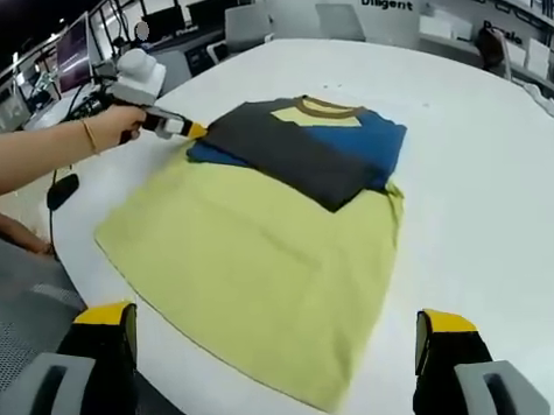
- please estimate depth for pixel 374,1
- 1.646 meters
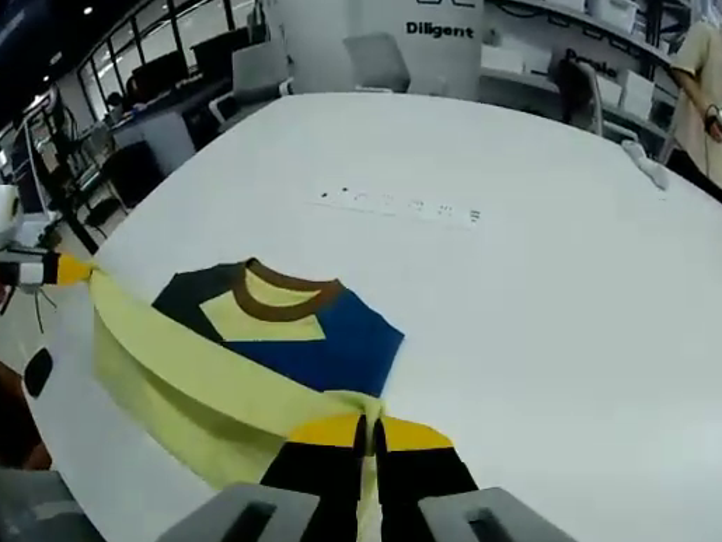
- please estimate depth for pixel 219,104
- 1.687 meters
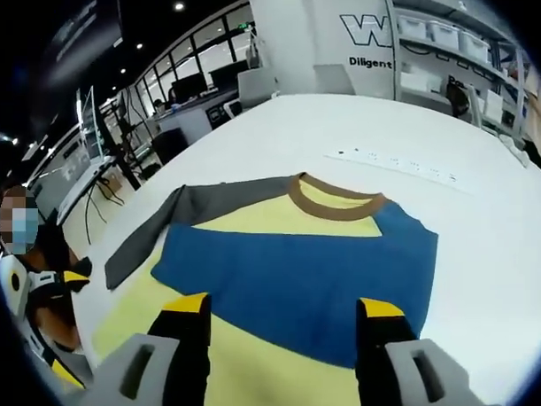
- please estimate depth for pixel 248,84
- 1.818 meters
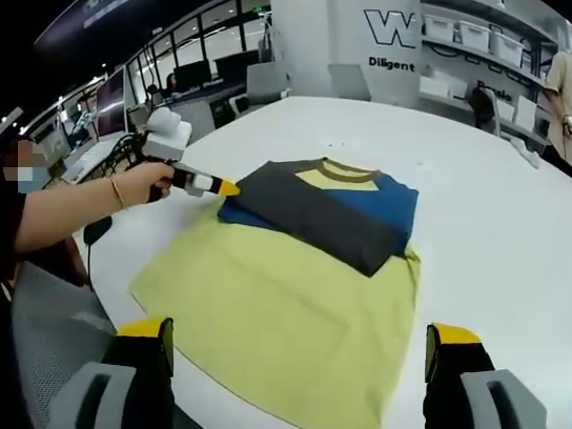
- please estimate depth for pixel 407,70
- 1.805 meters
